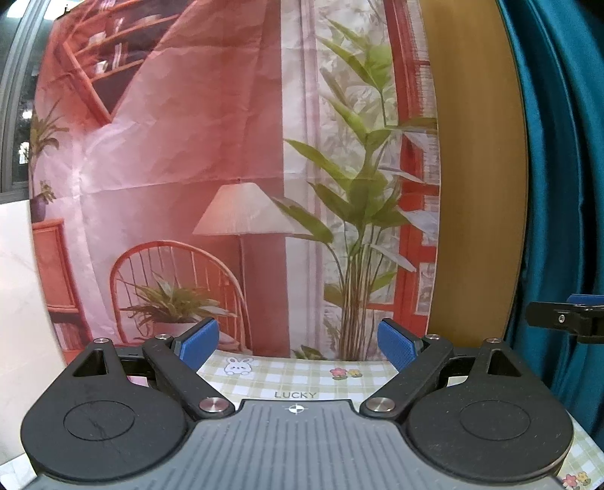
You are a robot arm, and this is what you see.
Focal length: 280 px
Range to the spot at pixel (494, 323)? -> The spot at pixel (494, 323) lies at roughly 72.2 cm from the camera.
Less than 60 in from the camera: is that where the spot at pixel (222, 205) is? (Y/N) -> Y
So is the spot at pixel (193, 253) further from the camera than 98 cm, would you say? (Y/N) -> N
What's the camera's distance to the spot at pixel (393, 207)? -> The estimated depth of the spot at pixel (393, 207) from the camera is 66.3 cm.
